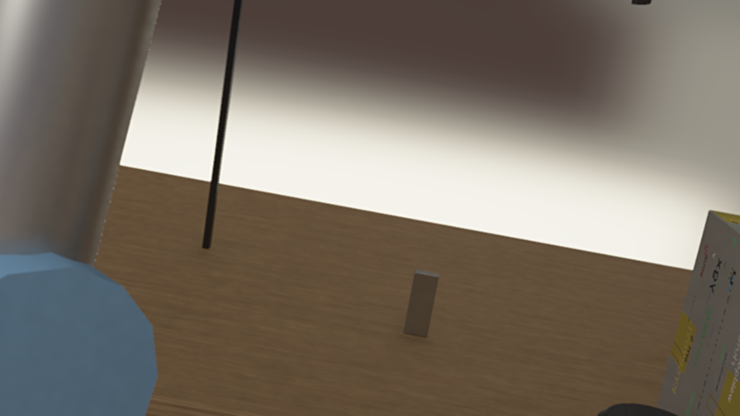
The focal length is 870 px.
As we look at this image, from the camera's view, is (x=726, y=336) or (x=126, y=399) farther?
(x=726, y=336)

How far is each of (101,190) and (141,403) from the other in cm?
8.4

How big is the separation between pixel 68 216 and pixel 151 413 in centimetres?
32.8

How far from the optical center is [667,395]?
1.796ft

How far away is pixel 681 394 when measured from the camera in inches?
20.54

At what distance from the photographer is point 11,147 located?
11.47 inches

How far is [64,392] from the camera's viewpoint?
309 mm

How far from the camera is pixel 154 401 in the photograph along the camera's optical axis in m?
0.620

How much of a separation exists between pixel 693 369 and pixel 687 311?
4.3 centimetres

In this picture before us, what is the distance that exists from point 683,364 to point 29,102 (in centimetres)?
40.9

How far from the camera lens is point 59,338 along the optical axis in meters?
0.301

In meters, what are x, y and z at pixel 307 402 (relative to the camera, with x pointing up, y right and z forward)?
(-0.554, -0.178, 2.474)

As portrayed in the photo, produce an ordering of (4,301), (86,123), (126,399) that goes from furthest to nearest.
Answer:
1. (126,399)
2. (86,123)
3. (4,301)

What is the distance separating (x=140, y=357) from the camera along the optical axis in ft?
1.077

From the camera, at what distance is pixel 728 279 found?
1.581 ft

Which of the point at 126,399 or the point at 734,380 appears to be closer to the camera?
the point at 126,399

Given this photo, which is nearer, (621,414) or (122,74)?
(122,74)

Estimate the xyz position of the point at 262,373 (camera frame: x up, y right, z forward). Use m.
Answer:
(-0.497, -0.324, 2.608)

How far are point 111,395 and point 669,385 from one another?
365 mm

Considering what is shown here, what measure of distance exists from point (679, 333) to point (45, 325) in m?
0.398

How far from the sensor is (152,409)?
60.8 centimetres

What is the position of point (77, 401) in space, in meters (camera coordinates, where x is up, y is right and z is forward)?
(-0.070, -0.106, 0.314)

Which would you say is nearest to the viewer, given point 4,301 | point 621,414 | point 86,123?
point 4,301
